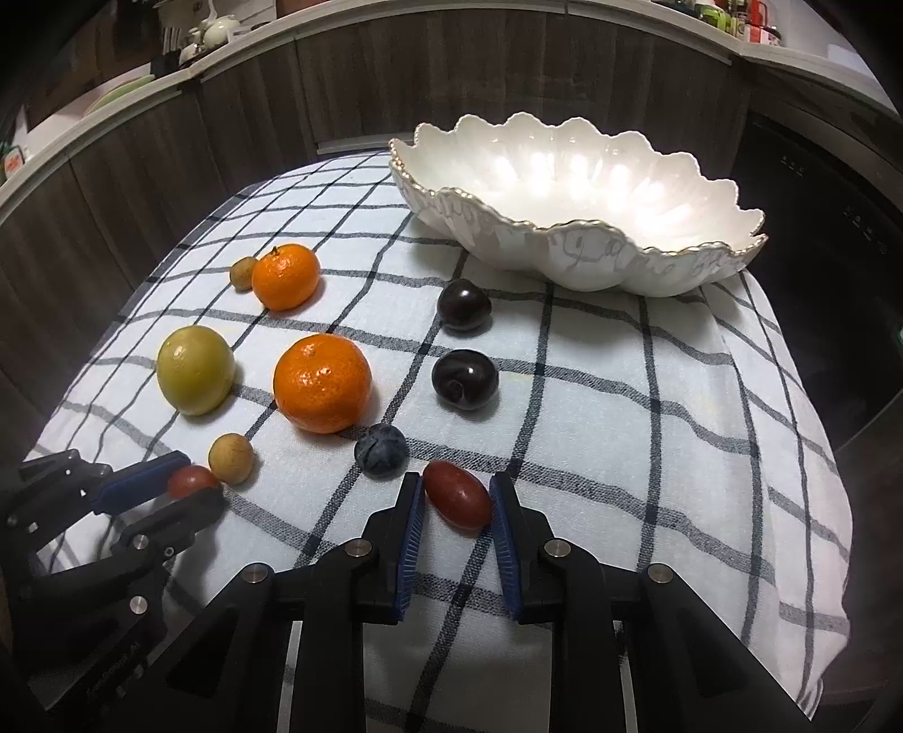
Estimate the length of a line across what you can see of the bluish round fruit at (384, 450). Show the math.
True size ≈ 2.3 cm
Edges: (362, 472), (402, 433)
Apparent size = √((402 - 362)² + (472 - 433)²) = 56 px
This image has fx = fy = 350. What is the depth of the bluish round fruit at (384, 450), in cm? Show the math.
Depth = focal length × true size / apparent size = 350 × 2.3 / 56 = 14.4 cm
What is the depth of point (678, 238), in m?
0.223
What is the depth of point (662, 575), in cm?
6.3
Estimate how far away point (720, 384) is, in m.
0.146
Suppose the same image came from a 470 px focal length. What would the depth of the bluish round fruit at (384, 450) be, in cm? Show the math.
Depth = focal length × true size / apparent size = 470 × 2.3 / 56 = 19.3 cm
